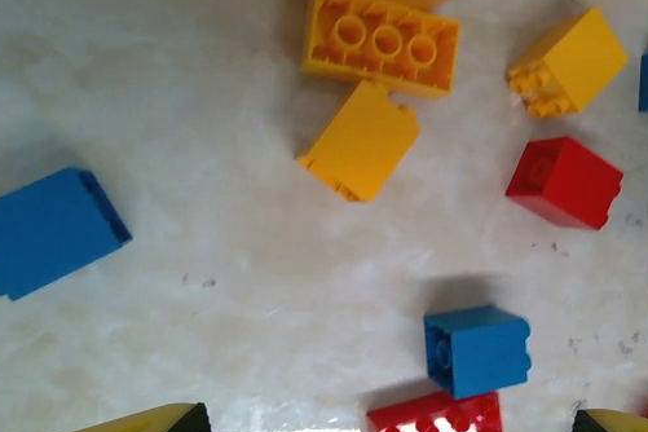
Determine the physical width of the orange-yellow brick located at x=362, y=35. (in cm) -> Approx. 3 centimetres
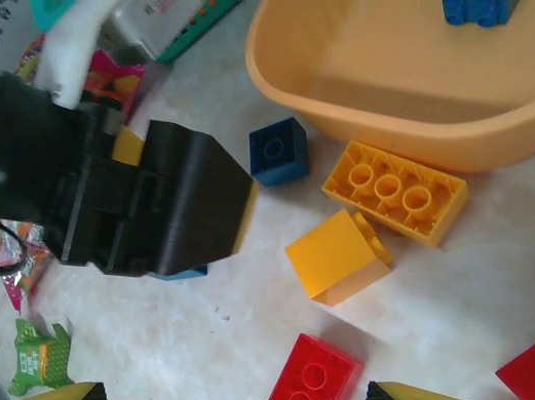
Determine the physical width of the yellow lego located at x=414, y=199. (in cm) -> Approx. 3 centimetres
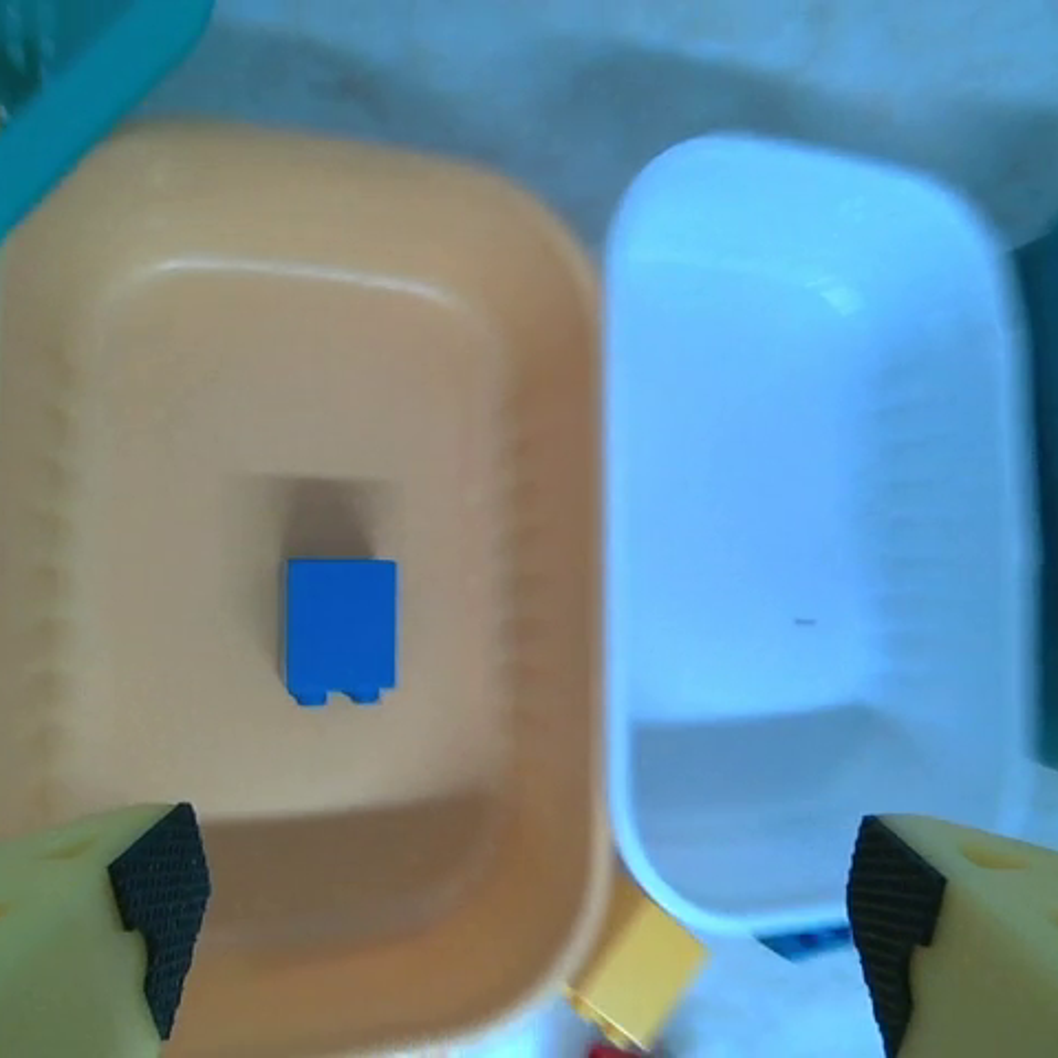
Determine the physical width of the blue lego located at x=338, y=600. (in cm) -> Approx. 3 centimetres
